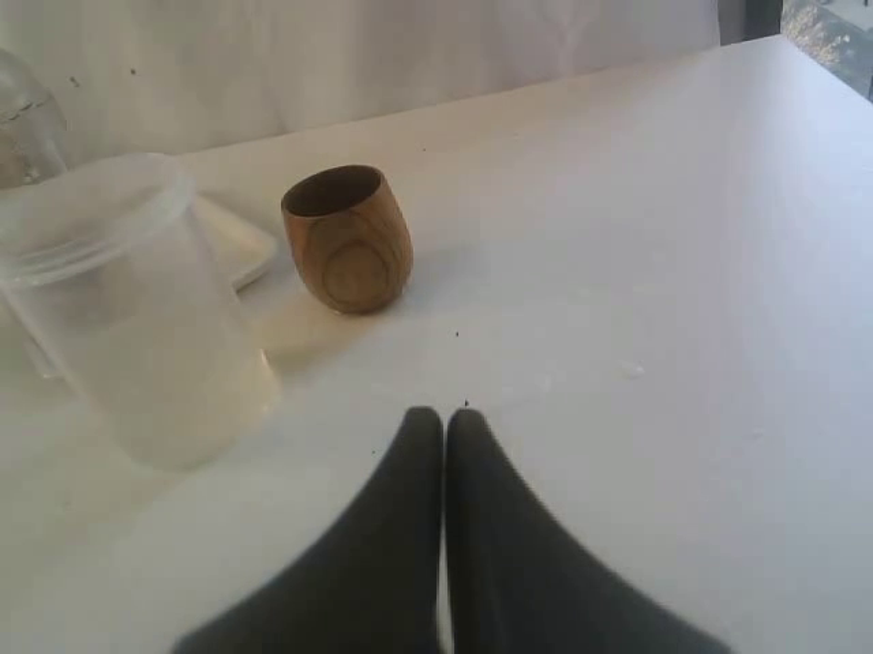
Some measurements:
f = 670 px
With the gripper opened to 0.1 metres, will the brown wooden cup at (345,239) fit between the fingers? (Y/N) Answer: Y
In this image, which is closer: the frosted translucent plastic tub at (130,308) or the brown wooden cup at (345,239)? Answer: The frosted translucent plastic tub is the nearer one.
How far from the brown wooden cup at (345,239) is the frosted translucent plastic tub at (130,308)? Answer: They're about 139 millimetres apart.
